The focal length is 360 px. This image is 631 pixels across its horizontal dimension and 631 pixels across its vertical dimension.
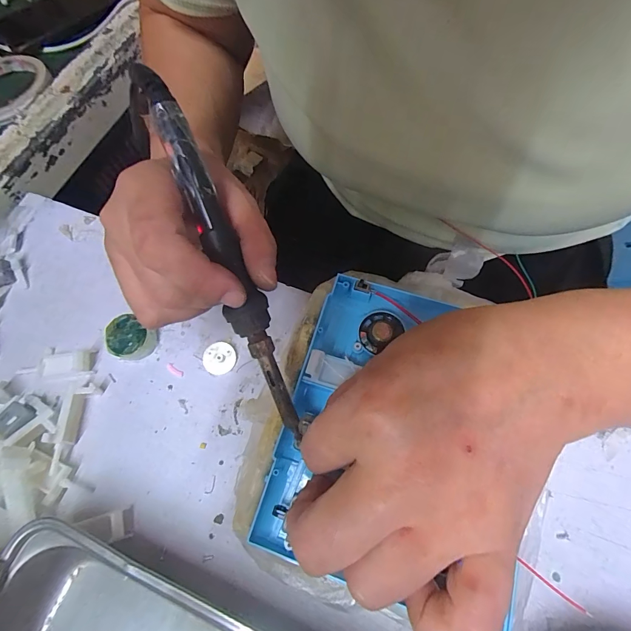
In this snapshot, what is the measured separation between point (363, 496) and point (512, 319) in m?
0.087

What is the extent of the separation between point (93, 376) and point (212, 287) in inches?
6.79

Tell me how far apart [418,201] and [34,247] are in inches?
12.73

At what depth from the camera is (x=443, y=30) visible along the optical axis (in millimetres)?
161

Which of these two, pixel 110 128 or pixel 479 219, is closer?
pixel 479 219

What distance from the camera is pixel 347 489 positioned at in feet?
0.403

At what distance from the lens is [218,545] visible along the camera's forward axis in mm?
221

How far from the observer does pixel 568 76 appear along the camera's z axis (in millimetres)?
148

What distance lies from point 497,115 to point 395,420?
15.3 cm

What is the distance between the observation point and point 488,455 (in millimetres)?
118

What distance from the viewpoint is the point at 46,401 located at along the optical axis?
0.853 ft

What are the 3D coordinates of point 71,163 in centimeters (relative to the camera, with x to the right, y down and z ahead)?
(-26.0, -16.2, 37.9)

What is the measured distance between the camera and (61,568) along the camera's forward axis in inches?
8.21

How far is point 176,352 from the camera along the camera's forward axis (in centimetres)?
26.9

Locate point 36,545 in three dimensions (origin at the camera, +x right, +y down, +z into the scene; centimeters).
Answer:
(-15.1, 12.4, 19.3)

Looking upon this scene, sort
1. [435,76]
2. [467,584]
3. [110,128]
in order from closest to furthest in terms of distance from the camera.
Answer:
[467,584] → [435,76] → [110,128]

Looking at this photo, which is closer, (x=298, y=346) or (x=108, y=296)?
(x=298, y=346)

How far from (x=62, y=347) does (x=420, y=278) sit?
0.899 ft

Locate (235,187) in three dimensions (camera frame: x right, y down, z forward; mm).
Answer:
(-43, -68, 190)

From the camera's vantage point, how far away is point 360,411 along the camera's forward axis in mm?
125

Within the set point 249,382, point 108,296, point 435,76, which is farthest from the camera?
point 108,296

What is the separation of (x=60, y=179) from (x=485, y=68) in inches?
16.05

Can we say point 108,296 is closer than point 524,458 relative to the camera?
No
